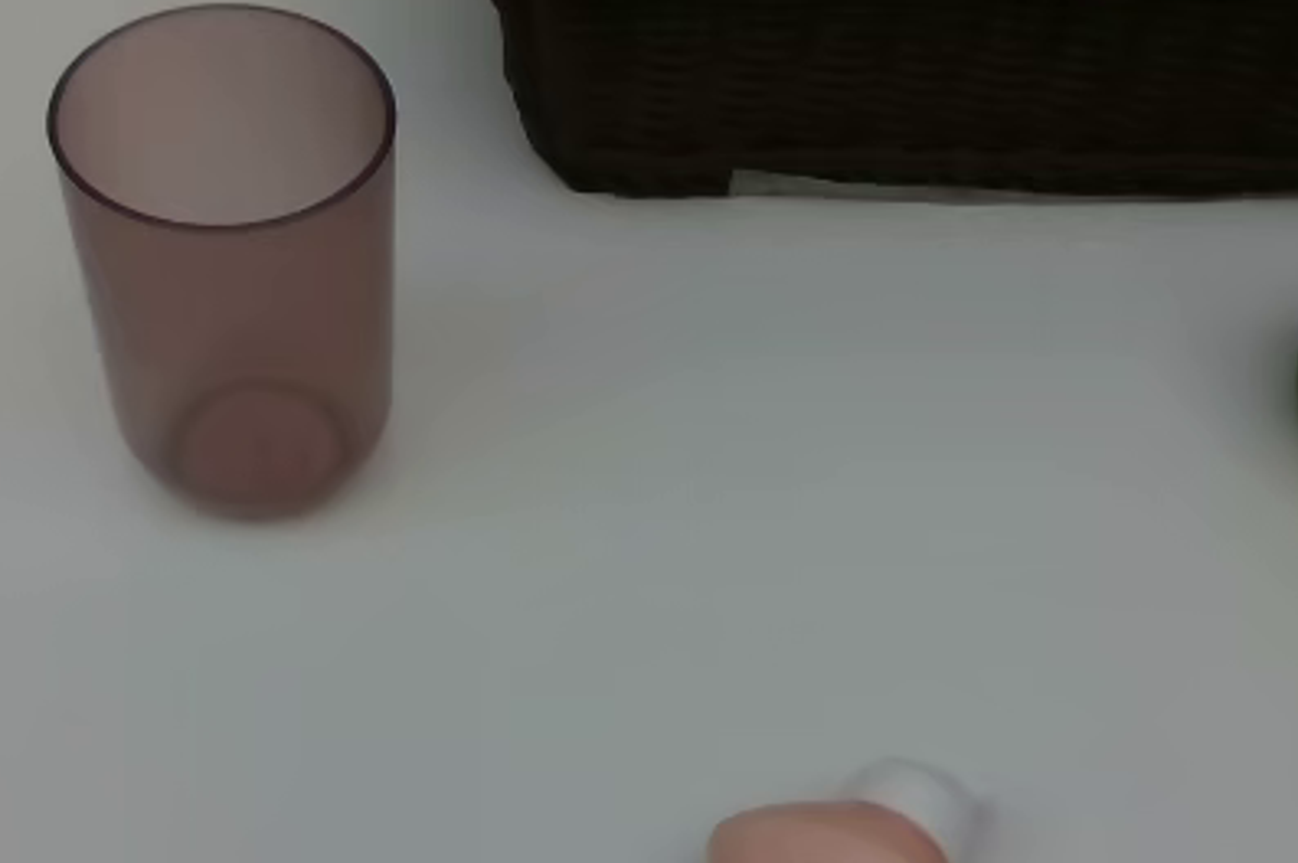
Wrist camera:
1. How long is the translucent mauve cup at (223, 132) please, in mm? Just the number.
110
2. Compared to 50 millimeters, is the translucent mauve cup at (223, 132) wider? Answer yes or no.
yes
